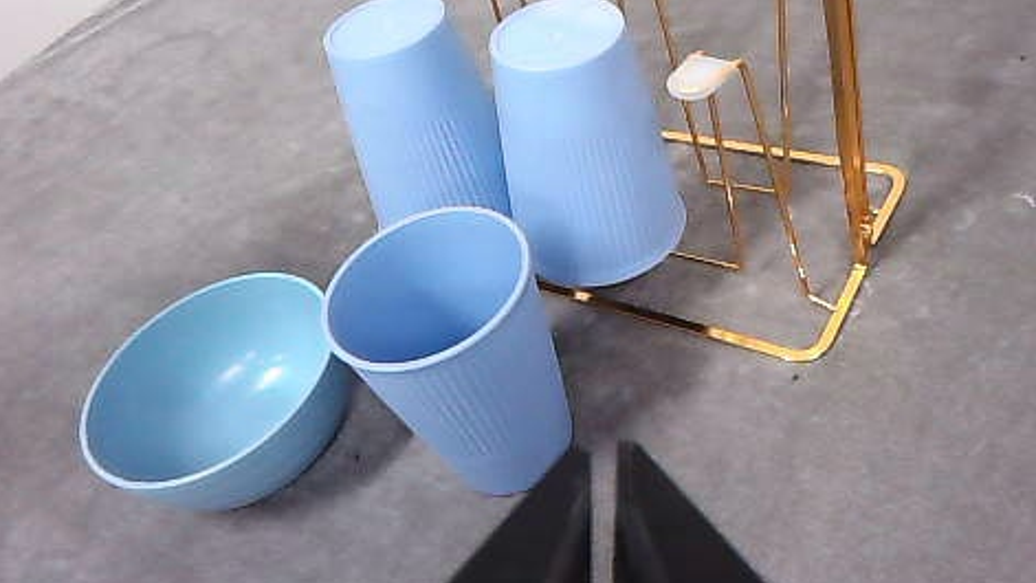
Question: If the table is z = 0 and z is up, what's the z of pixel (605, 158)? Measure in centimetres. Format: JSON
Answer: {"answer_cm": 10.2}

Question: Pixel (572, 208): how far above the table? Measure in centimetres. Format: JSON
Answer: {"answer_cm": 8.3}

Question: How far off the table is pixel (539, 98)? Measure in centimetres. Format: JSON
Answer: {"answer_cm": 13.5}

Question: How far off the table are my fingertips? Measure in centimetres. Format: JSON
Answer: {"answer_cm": 24.9}

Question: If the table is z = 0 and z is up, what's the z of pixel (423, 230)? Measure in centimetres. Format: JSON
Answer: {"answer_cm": 10.3}

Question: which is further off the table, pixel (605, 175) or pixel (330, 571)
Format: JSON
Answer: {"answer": "pixel (605, 175)"}

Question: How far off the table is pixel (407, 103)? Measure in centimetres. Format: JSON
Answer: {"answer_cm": 12.4}

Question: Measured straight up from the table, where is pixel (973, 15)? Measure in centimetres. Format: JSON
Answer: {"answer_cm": 0.0}

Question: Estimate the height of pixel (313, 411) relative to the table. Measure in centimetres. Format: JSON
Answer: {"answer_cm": 4.3}

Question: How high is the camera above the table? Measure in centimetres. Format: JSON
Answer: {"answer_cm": 35.3}

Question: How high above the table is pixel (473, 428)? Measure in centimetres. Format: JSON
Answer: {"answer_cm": 5.9}

